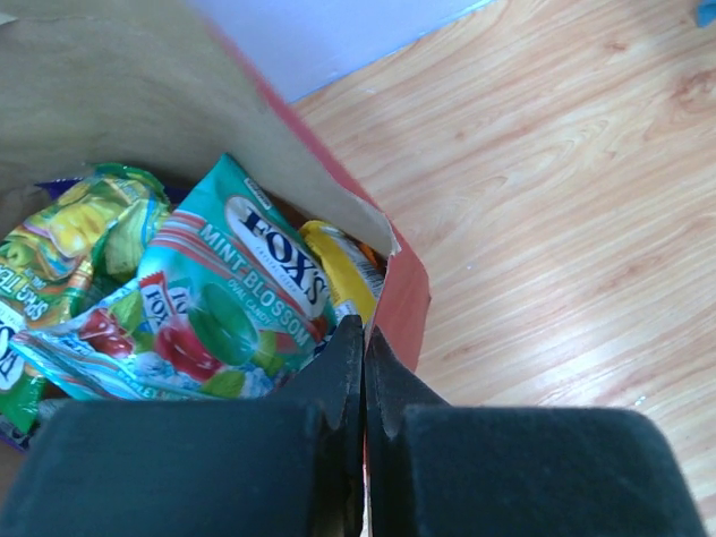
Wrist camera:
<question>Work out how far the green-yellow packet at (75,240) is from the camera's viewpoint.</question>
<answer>25.5 cm</answer>
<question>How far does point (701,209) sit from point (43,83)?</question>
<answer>44.3 cm</answer>
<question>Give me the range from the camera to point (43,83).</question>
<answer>21.5 cm</answer>
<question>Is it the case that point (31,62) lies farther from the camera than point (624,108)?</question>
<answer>no</answer>
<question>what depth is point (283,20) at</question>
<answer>30.9 cm</answer>
